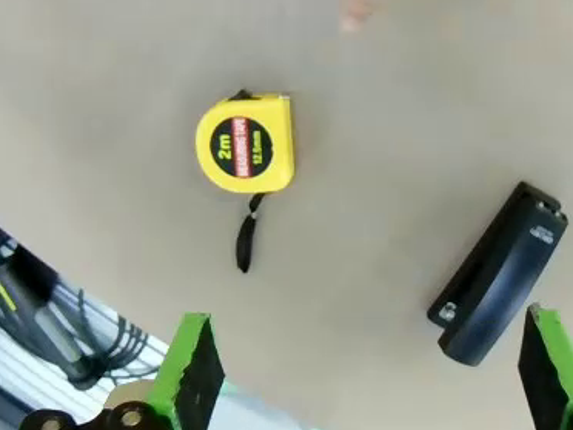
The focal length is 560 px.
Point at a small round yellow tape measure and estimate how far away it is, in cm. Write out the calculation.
Location: (245, 147)
Edges: (244, 91), (244, 193)
Span in pixels = 193 - 91 = 102 px
Real span ~ 6.2 cm
Distance = focal length * real span / span in pixels = 560 * 6.2 / 102 = 34.0 cm
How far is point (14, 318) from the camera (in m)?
0.579
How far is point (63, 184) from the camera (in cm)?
36.1
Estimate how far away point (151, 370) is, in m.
0.595
